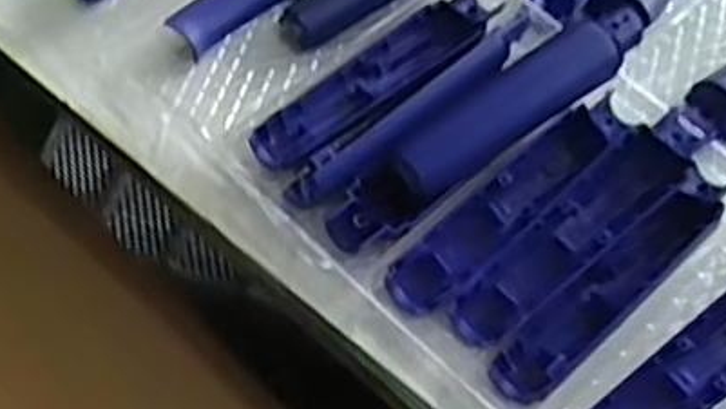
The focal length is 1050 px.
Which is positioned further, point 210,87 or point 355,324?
point 210,87

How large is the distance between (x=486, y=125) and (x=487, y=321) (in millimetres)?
104

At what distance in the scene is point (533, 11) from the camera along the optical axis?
0.61 metres

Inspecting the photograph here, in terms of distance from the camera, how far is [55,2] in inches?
23.78

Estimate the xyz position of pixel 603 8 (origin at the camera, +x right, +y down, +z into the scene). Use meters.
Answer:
(0.133, -0.110, 0.621)

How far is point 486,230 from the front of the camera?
21.18 inches

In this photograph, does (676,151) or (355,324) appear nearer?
(355,324)

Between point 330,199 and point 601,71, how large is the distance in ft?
0.53

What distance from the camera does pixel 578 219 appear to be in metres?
0.54

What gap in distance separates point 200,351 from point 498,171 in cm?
21.7

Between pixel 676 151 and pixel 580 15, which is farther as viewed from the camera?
pixel 580 15

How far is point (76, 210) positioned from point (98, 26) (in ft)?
0.50

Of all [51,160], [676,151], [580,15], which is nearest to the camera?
[676,151]

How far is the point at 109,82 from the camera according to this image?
1.875 ft

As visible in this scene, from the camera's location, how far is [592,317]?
0.52 meters

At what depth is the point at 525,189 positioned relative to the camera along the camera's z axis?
0.55 meters

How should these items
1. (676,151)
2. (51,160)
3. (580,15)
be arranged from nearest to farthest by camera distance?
1. (676,151)
2. (580,15)
3. (51,160)

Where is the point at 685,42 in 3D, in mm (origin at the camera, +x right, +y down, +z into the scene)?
(179, -90, 626)

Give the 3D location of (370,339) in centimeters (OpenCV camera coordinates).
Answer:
(0.3, 6.5, 50.9)

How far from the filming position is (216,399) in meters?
0.63

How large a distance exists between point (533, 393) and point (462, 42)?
20.3cm

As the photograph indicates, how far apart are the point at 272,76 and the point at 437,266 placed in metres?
0.15

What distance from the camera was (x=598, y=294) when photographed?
20.59 inches
